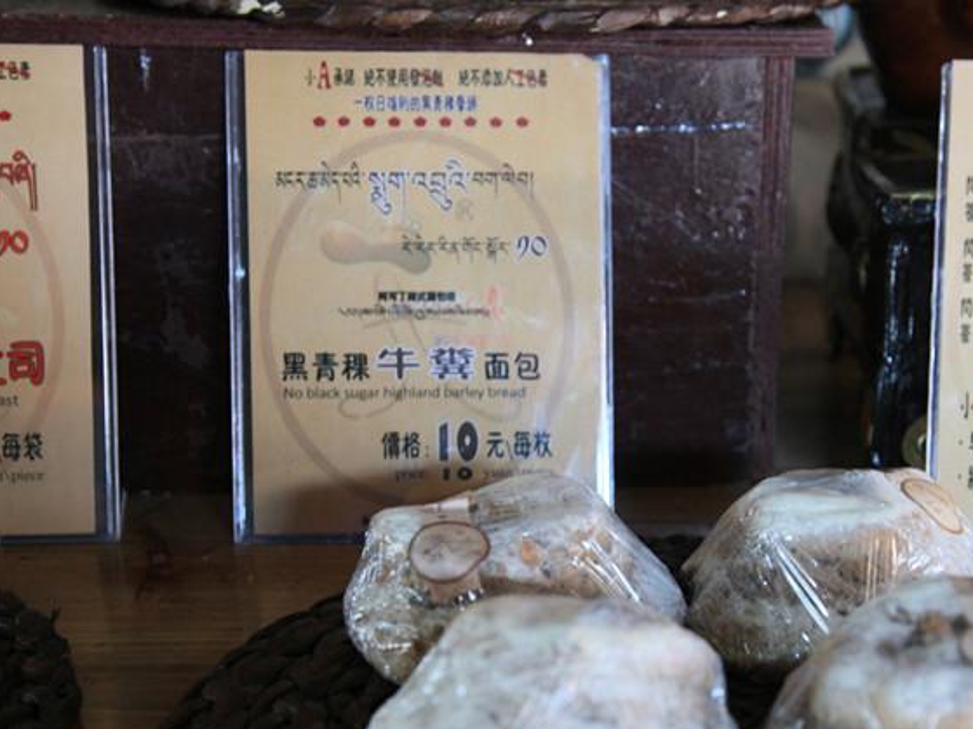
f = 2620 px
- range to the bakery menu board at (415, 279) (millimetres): 1070
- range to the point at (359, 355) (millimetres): 1071
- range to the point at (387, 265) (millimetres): 1069
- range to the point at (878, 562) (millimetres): 912
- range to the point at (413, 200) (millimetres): 1066
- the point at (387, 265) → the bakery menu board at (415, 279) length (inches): 0.5
